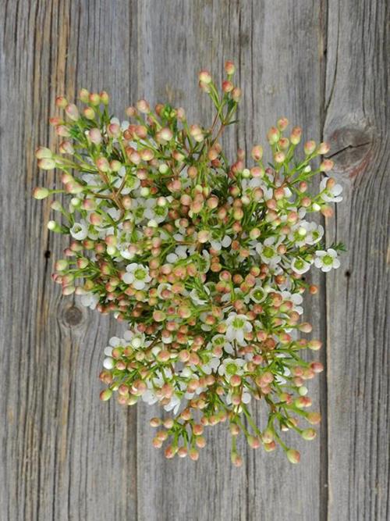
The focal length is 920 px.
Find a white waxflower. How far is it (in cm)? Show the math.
Position in the image: (237, 327)
Edges: (236, 313), (239, 344)
Span in pixels = √((239 − 236)² + (344 − 313)²) = 31 px
True span ≈ 1.6 cm
Distance from the camera = focal length × true span / span in pixels = 920 × 1.6 / 31 = 47.5 cm
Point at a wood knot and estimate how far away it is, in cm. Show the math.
Position in the image: (351, 149)
Edges: (346, 173), (356, 126)
Span in pixels = √((356 − 346)² + (173 − 126)²) = 48 px
True span ≈ 3.0 cm
Distance from the camera = focal length × true span / span in pixels = 920 × 3.0 / 48 = 57.5 cm
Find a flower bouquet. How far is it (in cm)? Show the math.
Position in the image: (193, 262)
Edges: (137, 102), (265, 449)
Span in pixels = √((265 − 137)² + (449 − 102)²) = 370 px
True span ≈ 18.7 cm
Distance from the camera = focal length × true span / span in pixels = 920 × 18.7 / 370 = 46.5 cm
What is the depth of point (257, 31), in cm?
59.6
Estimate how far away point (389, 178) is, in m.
0.587
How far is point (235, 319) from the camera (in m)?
0.459
